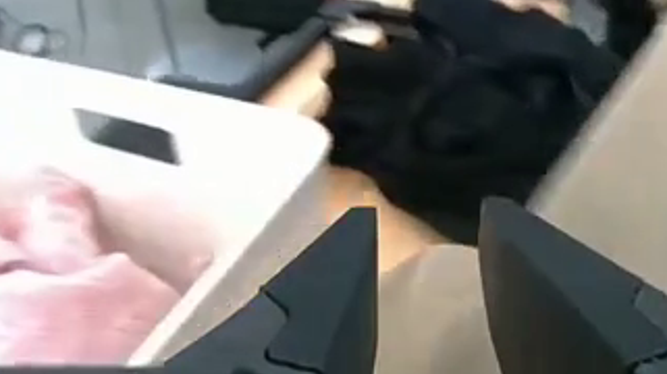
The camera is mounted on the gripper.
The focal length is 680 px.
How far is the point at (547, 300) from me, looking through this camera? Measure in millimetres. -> 76
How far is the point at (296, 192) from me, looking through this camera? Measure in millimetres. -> 293
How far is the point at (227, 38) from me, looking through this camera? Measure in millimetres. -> 2562
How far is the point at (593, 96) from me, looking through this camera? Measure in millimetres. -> 555
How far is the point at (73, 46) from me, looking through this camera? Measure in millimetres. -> 2605
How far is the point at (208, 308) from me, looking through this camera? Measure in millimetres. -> 251
